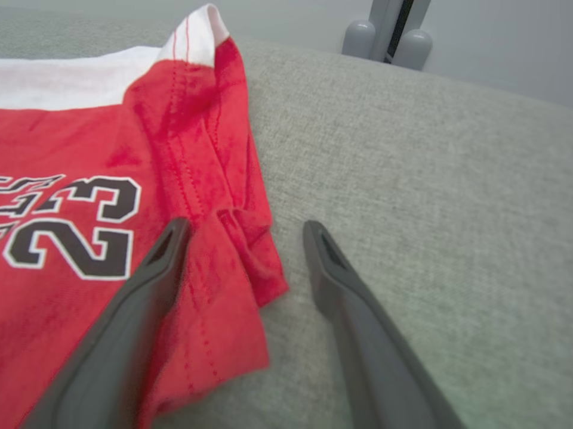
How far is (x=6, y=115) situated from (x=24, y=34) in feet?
0.340

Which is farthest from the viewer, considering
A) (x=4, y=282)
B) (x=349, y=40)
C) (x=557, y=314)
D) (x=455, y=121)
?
(x=349, y=40)

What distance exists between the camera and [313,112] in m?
0.137

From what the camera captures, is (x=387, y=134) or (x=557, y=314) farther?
(x=387, y=134)

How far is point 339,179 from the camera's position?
0.114m

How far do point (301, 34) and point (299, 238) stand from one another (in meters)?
0.401

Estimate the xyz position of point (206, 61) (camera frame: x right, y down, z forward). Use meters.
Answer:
(-0.035, -0.067, 0.123)

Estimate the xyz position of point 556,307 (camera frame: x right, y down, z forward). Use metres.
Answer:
(0.081, 0.028, 0.095)

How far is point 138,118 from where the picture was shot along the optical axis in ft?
0.379

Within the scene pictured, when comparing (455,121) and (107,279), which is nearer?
(107,279)

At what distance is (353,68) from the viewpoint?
0.164 metres

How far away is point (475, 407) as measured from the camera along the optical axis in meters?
0.078

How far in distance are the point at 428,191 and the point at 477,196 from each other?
0.061ft

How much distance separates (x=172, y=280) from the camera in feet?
0.268

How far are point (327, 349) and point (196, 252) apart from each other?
0.159 ft

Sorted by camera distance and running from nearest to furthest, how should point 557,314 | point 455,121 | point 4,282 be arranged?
point 4,282, point 557,314, point 455,121

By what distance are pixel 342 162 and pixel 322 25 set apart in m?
0.355

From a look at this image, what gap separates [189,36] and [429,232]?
125 mm

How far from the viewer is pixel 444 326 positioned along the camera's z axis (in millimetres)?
88

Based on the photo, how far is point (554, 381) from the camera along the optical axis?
83mm

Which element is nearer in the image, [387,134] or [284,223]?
[284,223]

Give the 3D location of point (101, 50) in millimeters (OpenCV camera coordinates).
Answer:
(-113, -101, 163)

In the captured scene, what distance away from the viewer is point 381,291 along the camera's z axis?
3.59 inches
